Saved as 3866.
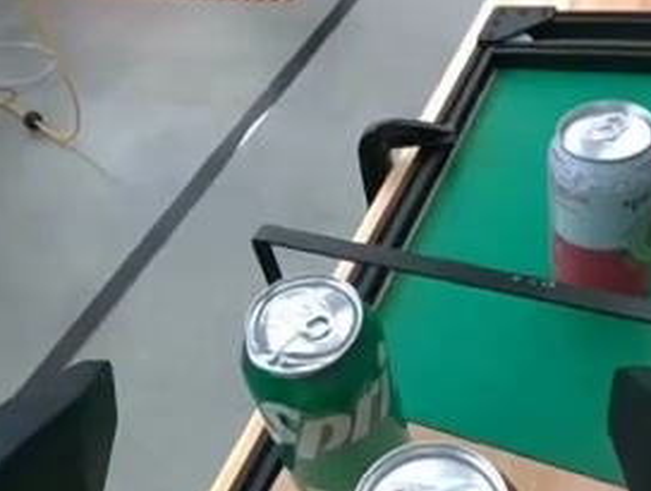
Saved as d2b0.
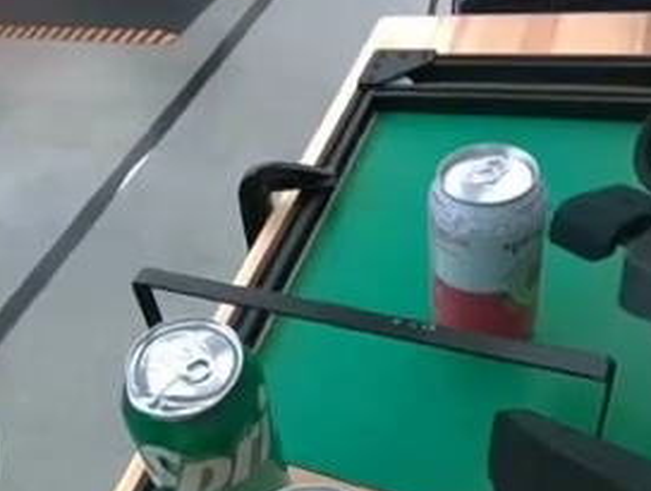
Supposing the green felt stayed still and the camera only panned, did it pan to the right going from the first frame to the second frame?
yes
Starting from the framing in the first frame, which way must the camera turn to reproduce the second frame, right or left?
right
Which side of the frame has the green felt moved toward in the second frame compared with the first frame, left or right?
left
